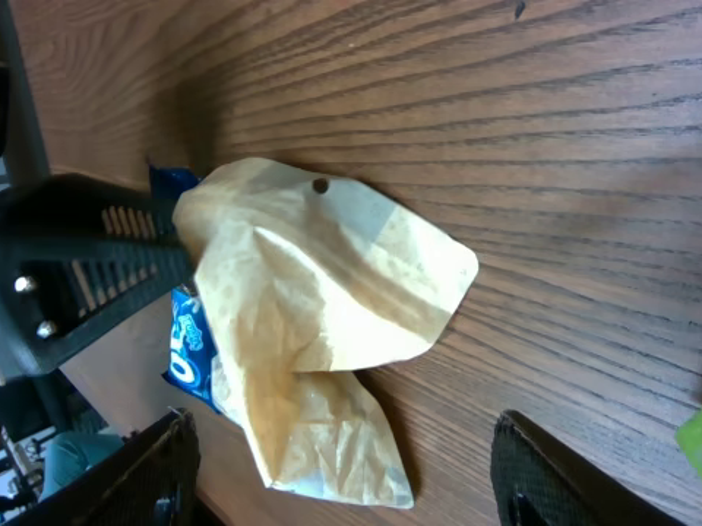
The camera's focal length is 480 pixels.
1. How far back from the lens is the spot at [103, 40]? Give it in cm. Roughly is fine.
36 cm.
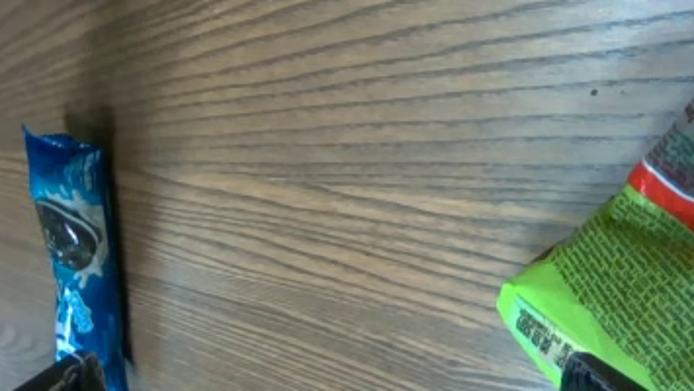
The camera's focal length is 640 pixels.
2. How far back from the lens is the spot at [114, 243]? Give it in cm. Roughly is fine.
41 cm.
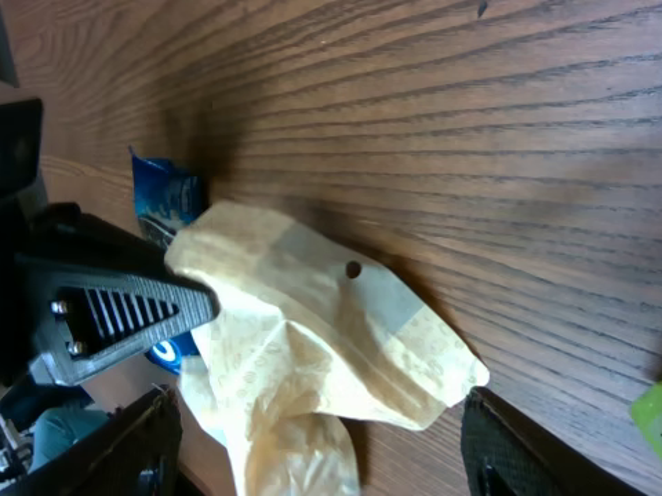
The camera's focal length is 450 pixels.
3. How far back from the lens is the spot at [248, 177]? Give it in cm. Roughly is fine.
27 cm.
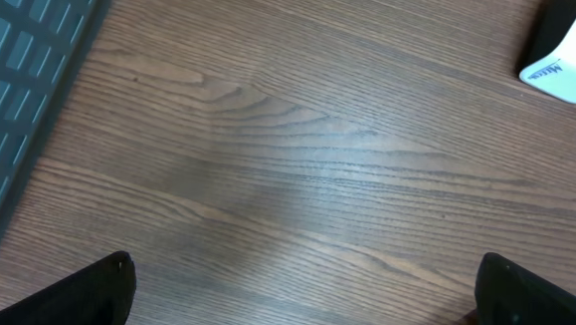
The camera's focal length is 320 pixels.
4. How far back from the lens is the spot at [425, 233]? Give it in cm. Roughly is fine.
34 cm.
